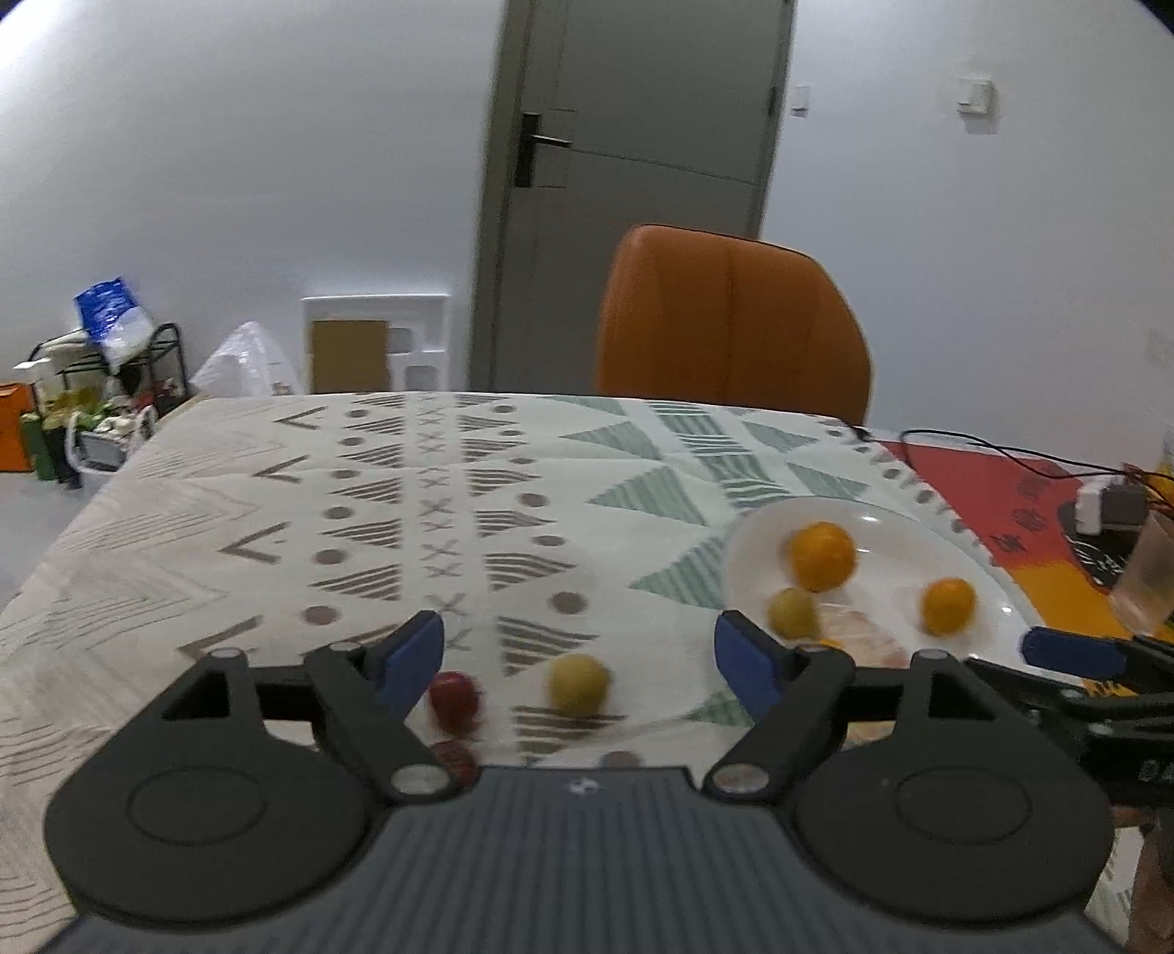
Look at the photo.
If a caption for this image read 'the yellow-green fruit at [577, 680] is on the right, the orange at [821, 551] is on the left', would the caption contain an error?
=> Yes
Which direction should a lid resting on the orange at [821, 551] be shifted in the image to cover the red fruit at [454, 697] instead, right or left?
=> Left
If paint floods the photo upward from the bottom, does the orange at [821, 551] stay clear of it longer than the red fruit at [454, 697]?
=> Yes
